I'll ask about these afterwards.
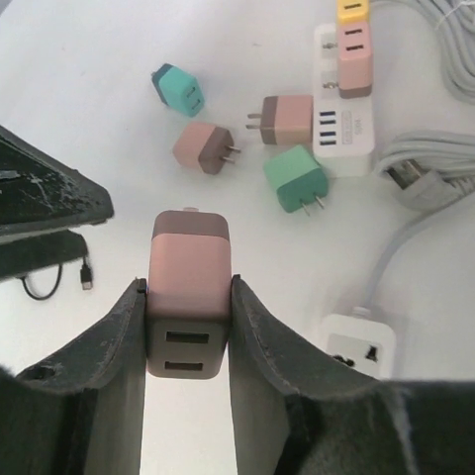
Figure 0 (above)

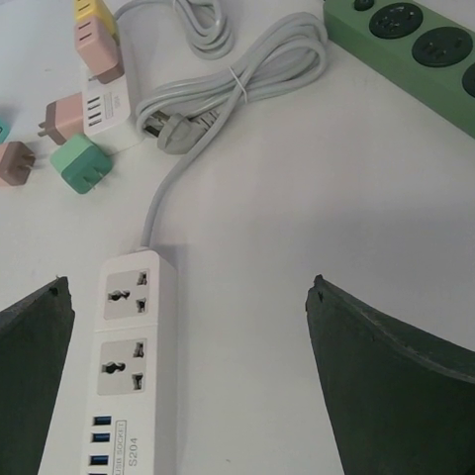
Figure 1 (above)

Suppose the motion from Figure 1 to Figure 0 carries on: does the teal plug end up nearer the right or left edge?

Right.

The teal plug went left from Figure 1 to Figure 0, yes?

No.

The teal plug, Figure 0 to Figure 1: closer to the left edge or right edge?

Left edge.

